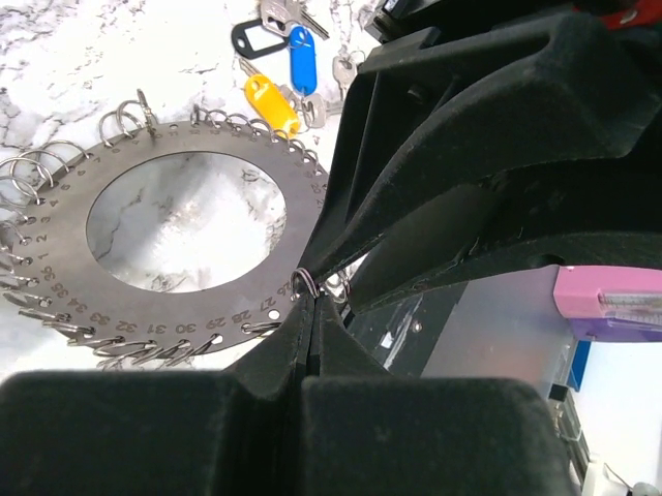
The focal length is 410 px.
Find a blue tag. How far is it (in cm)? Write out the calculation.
Position in the image: (302, 43)
Opposite edges: (300, 27), (305, 95)
Apparent span = sqrt((305 - 300)**2 + (95 - 27)**2) = 68 px
Real span ~ 5.0 cm
Distance = focal length * real span / apparent span = 410 * 5.0 / 68 = 30.1 cm
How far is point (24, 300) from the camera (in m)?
0.152
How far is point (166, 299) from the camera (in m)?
0.155
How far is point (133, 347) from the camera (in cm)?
14.2
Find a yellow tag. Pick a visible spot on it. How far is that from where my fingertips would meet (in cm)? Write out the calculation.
Where the fingertips would meet: at (316, 304), depth ~ 14.9 cm
Yellow tag: at (263, 93), depth ~ 27.1 cm
Ahead = object depth - fingertip depth = 27.1 - 14.9 = 12.2 cm
Right of the fingertips ~ -4.1 cm
Down from the fingertips ~ -12.6 cm
Straight-line distance = sqrt(ahead**2 + right**2 + down**2) = sqrt(12.2**2 + (-4.1)**2 + (-12.6)**2) = 18.0 cm
